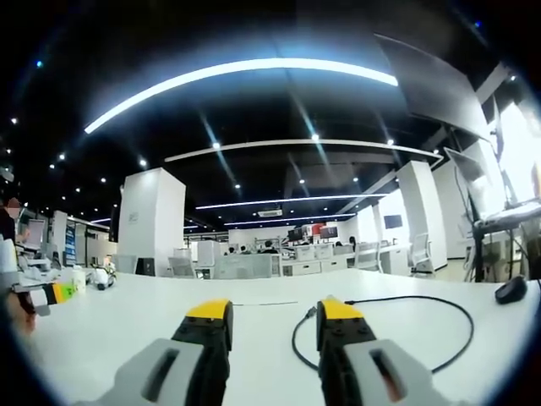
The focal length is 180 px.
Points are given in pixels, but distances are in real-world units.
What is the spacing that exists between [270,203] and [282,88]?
3.795 metres

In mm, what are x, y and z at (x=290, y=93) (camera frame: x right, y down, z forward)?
(250, -1731, 2072)

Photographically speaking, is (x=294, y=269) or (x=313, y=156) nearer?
(x=294, y=269)

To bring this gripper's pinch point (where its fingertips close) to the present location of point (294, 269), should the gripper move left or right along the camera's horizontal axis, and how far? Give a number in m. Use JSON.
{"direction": "right", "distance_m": 0.290}

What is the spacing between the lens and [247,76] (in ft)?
5.715

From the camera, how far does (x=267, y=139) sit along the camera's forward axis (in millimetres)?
3112

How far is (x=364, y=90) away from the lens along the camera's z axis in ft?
6.133

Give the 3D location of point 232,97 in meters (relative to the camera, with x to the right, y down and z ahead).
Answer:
(-0.572, -1.679, 2.072)

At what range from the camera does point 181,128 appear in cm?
245.4

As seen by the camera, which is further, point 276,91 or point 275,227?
point 275,227

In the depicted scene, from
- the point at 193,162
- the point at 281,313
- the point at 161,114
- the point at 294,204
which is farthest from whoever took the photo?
the point at 294,204

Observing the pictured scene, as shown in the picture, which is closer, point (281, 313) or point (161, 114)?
point (281, 313)

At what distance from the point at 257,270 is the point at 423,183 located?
13.108 ft

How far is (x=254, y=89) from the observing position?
6.464 ft

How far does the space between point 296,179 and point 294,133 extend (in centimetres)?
177.0

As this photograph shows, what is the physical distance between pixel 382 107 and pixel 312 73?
4.528 feet

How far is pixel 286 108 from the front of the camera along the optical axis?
238.3 cm

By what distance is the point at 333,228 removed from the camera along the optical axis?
5257mm

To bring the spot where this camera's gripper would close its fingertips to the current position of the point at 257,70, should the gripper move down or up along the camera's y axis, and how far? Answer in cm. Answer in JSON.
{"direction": "up", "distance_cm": 187.0}

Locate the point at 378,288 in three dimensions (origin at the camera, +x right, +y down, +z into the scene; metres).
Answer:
(0.358, 0.242, 0.495)

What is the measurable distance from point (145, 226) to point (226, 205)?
3012 mm

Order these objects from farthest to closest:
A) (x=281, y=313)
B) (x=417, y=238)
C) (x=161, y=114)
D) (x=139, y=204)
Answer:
(x=139, y=204) > (x=417, y=238) > (x=161, y=114) > (x=281, y=313)

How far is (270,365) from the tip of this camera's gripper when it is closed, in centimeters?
16.0

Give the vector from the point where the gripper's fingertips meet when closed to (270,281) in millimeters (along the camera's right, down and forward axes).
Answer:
(-25, 308, 831)

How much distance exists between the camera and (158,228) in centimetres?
264.7

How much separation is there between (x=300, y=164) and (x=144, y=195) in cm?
337.1

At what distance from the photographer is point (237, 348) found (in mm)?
233
